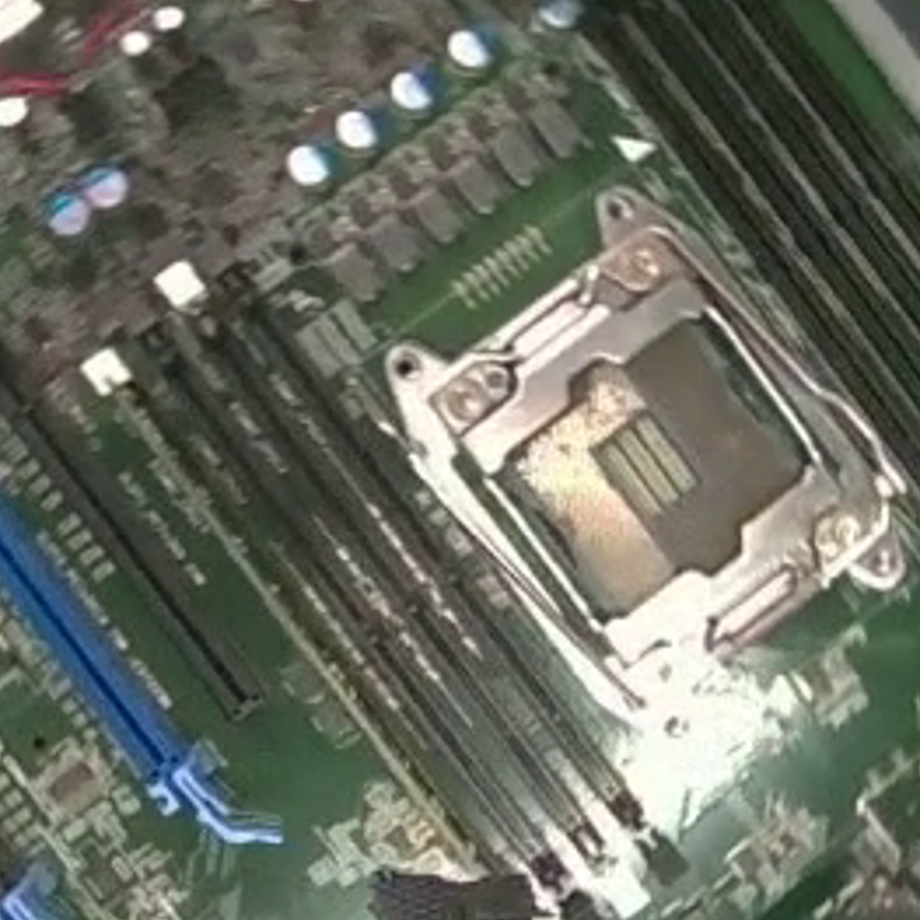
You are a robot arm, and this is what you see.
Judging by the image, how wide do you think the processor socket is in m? 0.075 m
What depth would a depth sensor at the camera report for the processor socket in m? 0.291 m
